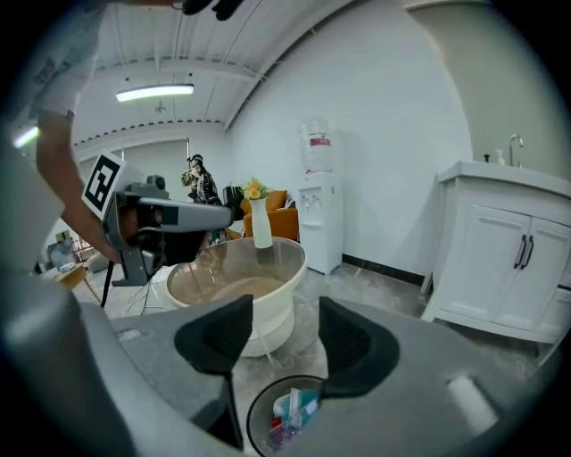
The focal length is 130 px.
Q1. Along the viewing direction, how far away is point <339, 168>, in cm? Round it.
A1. 112cm

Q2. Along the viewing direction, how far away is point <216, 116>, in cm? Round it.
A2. 260cm

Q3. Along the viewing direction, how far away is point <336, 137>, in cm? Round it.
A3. 105cm

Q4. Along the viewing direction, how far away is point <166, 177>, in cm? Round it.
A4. 257cm

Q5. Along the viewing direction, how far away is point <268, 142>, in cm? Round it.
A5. 190cm

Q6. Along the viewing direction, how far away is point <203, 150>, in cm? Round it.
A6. 292cm

